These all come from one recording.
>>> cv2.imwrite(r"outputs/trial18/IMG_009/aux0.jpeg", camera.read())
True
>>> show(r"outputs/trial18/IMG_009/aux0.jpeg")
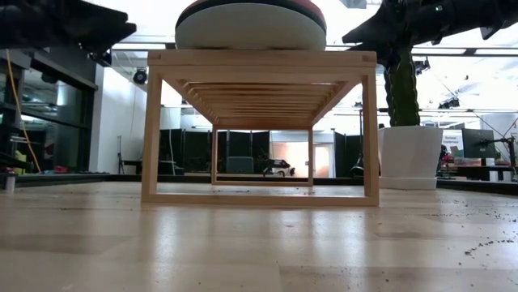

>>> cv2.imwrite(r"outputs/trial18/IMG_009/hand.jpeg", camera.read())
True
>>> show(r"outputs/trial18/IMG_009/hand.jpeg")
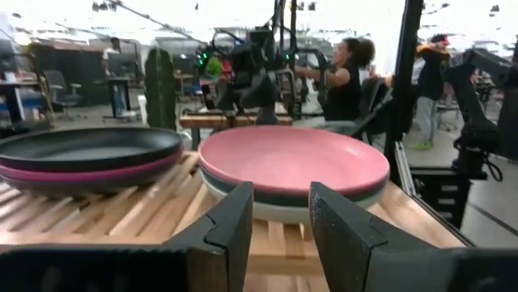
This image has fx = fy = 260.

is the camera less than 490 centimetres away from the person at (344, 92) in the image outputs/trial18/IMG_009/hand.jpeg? yes
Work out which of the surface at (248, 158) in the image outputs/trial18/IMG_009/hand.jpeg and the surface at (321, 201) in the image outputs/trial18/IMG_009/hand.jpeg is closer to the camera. surface at (321, 201) in the image outputs/trial18/IMG_009/hand.jpeg
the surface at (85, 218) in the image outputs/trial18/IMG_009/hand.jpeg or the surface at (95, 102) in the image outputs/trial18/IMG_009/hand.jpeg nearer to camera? surface at (85, 218) in the image outputs/trial18/IMG_009/hand.jpeg
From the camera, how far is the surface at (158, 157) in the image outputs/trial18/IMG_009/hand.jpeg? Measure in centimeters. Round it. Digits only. 28
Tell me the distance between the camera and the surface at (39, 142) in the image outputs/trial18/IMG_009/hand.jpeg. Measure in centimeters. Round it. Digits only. 33
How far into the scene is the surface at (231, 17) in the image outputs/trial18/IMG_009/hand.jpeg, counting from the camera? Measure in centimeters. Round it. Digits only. 474
